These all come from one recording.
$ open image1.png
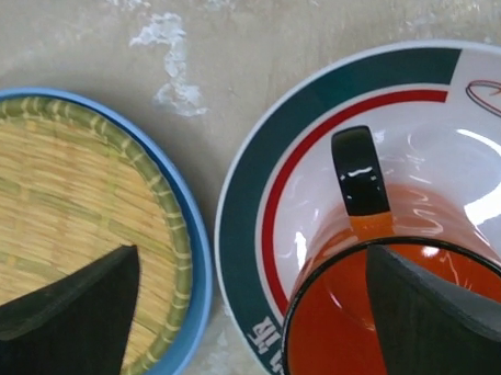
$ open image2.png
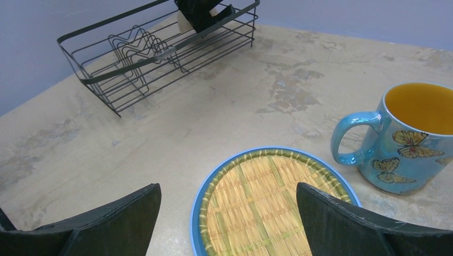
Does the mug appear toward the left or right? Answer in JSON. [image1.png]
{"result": "right"}
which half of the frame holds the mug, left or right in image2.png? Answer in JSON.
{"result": "right"}
